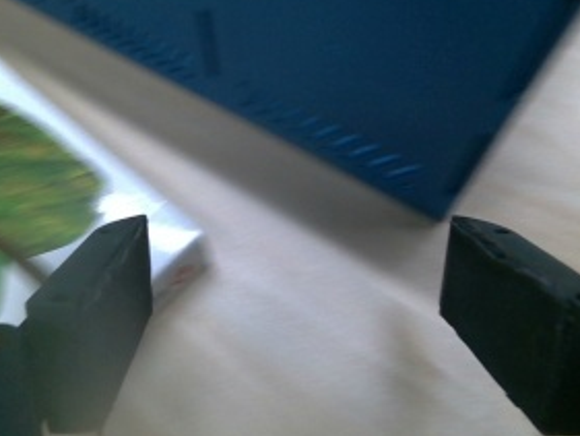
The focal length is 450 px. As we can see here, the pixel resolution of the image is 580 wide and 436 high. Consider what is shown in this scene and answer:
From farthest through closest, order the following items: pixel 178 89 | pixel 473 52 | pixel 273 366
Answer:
pixel 178 89 → pixel 273 366 → pixel 473 52

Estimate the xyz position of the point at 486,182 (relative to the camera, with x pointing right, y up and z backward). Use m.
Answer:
(0.062, 0.011, -0.146)

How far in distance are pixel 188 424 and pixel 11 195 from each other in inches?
3.32

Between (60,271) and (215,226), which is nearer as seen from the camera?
(60,271)

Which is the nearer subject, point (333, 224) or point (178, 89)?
point (333, 224)

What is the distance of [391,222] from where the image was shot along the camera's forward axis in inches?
5.45

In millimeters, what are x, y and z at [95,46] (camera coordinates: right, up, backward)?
(-79, 70, -175)

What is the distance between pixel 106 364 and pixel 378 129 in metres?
0.088

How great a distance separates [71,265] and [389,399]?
0.083 metres

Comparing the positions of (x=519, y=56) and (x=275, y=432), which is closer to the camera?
(x=519, y=56)

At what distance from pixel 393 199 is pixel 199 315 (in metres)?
0.068

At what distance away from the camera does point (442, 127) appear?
0.110 m

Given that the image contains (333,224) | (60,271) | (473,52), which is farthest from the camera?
(333,224)

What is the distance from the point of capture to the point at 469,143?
10.9cm

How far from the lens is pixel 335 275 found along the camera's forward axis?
129mm

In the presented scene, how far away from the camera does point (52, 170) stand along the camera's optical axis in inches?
5.22

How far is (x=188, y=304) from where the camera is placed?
0.123m

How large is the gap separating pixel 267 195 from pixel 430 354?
0.065 meters

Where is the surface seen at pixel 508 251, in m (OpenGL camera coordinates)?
(0.038, -0.006, -0.082)

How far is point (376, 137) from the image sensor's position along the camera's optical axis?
0.125 m

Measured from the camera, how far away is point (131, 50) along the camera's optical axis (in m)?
0.164

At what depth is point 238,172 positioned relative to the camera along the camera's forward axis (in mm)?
146

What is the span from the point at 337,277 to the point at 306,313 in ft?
0.045
